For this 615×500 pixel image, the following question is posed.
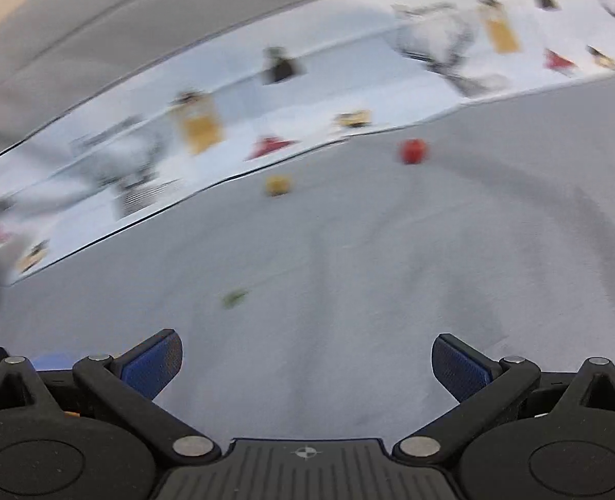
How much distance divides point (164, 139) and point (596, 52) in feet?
3.020

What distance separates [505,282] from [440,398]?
0.429 ft

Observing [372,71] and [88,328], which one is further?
[372,71]

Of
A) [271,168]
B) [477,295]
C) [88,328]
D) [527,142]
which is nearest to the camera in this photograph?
[477,295]

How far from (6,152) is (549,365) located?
2.799 ft

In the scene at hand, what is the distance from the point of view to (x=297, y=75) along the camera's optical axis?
612 millimetres

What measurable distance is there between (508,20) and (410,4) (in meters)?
0.224

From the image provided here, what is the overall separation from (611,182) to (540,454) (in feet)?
1.593

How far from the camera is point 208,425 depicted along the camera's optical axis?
30.8 cm

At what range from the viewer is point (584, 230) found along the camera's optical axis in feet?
1.111

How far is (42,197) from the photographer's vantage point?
59.5cm

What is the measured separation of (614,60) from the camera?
1.863ft

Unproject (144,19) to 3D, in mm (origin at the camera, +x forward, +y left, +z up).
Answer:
(515, 270, 380)

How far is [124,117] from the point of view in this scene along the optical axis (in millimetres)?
584

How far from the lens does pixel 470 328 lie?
1.013 feet

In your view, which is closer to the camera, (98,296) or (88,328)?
(88,328)

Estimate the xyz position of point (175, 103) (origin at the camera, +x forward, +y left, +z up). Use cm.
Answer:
(59.7, 22.4, 24.9)

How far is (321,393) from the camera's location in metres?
0.307

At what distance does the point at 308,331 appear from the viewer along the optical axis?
35.6 centimetres

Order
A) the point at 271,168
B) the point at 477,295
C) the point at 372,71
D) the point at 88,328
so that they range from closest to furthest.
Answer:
the point at 477,295 < the point at 88,328 < the point at 271,168 < the point at 372,71

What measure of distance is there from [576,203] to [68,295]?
0.684m

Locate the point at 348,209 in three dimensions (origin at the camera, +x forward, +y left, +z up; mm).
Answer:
(463, -49, 49)
